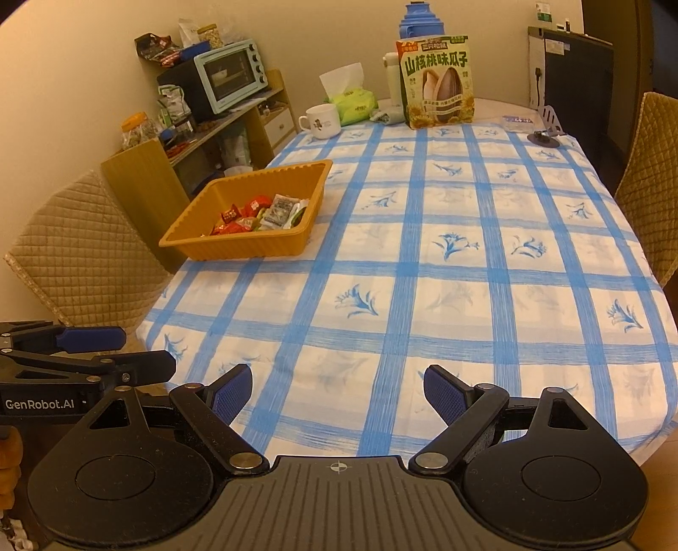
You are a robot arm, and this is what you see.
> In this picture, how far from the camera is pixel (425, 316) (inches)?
13.9
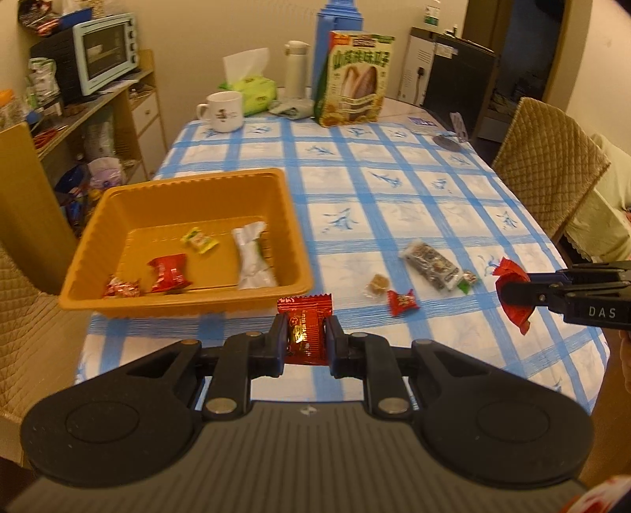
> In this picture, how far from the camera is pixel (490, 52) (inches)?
33.7
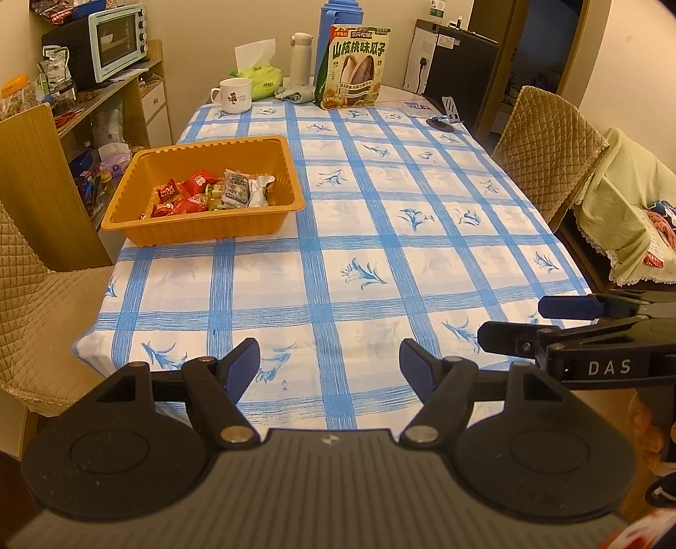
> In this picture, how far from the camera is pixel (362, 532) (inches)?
1.4
